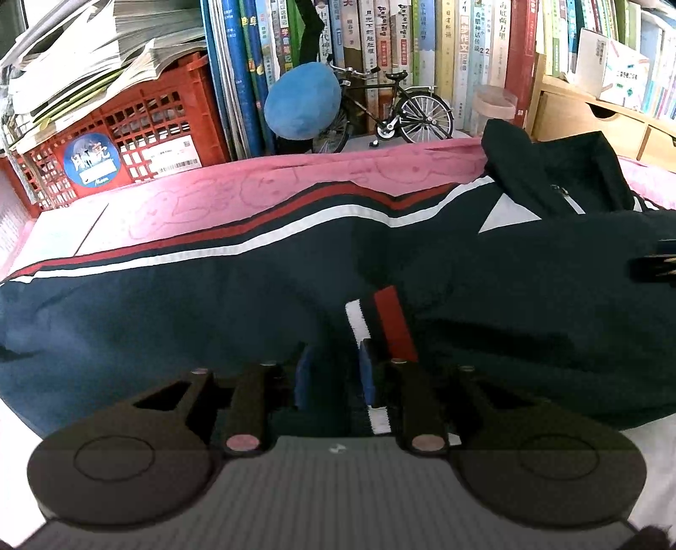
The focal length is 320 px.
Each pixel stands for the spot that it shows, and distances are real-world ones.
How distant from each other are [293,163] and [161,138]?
0.140m

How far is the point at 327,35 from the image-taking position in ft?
0.771

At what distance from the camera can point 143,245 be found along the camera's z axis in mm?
225

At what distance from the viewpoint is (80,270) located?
0.687ft

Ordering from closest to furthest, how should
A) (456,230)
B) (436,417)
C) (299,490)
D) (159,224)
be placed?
(299,490) → (436,417) → (456,230) → (159,224)

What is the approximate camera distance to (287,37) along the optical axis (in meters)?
0.220

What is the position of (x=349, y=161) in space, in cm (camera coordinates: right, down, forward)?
(0.8, -10.3, 27.1)

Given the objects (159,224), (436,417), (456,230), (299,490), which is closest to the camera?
(299,490)

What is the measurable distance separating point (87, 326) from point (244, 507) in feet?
0.686

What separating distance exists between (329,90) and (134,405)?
0.254 meters

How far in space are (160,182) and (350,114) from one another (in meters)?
0.211

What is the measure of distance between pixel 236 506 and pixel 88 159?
0.383 m

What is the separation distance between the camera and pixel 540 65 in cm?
23.2

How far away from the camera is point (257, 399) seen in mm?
74

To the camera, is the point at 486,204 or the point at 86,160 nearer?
the point at 486,204

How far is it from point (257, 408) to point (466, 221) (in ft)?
0.578

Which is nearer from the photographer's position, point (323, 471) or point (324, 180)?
point (323, 471)

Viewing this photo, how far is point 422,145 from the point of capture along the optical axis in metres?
0.277

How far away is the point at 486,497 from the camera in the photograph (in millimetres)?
39

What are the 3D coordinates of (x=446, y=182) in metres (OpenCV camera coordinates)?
(0.088, -0.077, 0.245)

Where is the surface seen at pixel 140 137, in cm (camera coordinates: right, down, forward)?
(-20.4, -14.1, 25.1)

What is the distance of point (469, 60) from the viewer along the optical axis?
0.267 meters

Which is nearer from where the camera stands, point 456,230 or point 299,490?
point 299,490
